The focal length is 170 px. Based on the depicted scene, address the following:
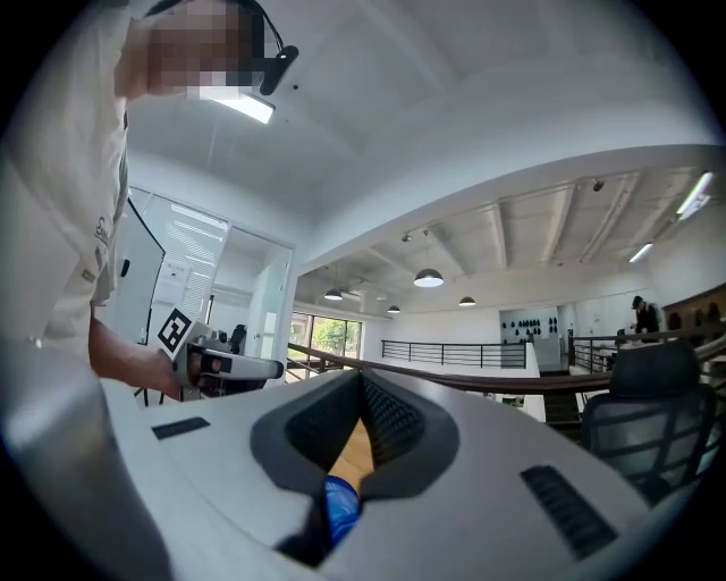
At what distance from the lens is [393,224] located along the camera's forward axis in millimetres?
1473

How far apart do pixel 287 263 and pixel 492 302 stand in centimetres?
638.4

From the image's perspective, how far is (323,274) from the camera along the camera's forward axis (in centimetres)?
586.8

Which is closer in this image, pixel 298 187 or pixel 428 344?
pixel 298 187

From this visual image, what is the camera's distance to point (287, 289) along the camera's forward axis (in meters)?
2.295

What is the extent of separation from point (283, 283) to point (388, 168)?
6.657 feet

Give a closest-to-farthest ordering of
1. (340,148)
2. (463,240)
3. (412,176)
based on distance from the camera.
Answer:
(412,176) → (340,148) → (463,240)

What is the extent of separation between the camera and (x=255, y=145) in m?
1.807

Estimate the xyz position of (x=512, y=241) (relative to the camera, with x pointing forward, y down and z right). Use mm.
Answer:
(3777, -1263, 4069)

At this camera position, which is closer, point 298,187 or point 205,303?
point 205,303

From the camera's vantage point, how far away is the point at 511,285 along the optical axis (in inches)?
191.70

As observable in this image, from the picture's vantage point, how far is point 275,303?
232.5 cm

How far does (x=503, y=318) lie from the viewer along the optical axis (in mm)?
5574

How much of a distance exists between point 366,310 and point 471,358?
13.726 feet

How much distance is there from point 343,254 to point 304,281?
12.773 ft

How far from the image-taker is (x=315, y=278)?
586.0cm

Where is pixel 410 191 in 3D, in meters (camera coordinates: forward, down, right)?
(1.375, -0.849, 0.402)

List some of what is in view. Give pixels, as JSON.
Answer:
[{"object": "blue cup", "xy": [339, 505]}]
